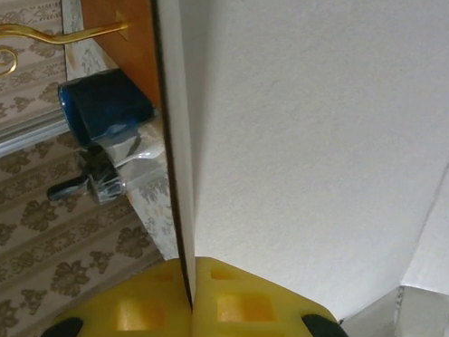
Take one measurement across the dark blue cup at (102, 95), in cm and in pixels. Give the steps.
Real span ≈ 7.3 cm
Edges: (94, 75), (117, 132)
Apparent span = √((117 − 94)² + (132 − 75)²) = 61 px
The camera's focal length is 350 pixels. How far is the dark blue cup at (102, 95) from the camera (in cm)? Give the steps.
Depth = focal length × real span / apparent span = 350 × 7.3 / 61 = 41.9 cm
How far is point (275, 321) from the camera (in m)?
0.063
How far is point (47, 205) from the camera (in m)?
0.724
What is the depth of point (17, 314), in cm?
61.7
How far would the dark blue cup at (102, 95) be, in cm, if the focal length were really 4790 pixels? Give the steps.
Depth = focal length × real span / apparent span = 4790 × 7.3 / 61 = 573.2 cm
